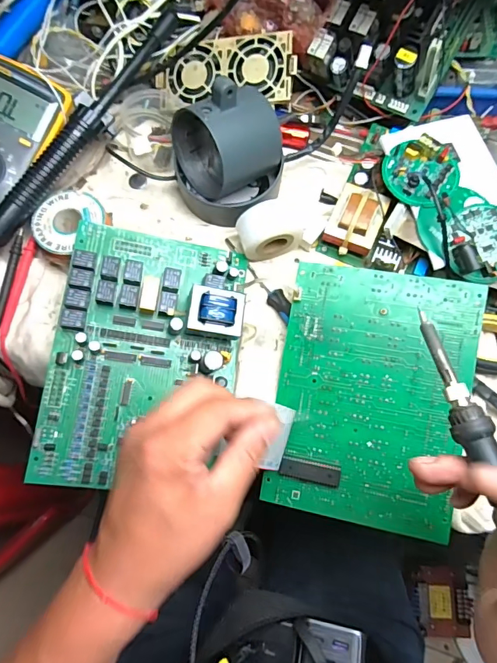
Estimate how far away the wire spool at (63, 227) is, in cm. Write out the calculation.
Edge pixels: (38, 246), (95, 198)
Real size ≈ 7.2 cm
Apparent size = √((95 − 38)² + (246 − 198)²) = 75 px
Focal length ≈ 430 px
Depth = focal length × real size ÷ apparent size = 430 × 7.2 ÷ 75 = 41.3 cm
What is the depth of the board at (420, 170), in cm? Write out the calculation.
Edge pixels: (381, 171), (460, 172)
Real size ≈ 7.4 cm
Apparent size = √((460 − 381)² + (172 − 171)²) = 79 px
Depth = focal length × real size ÷ apparent size = 430 × 7.4 ÷ 79 = 40.3 cm
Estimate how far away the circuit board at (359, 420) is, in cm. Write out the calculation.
Edge pixels: (393, 273), (354, 523)
Real size ≈ 21.8 cm
Apparent size = √((393 − 354)² + (523 − 273)²) = 253 px
Depth = focal length × real size ÷ apparent size = 430 × 21.8 ÷ 253 = 37.1 cm
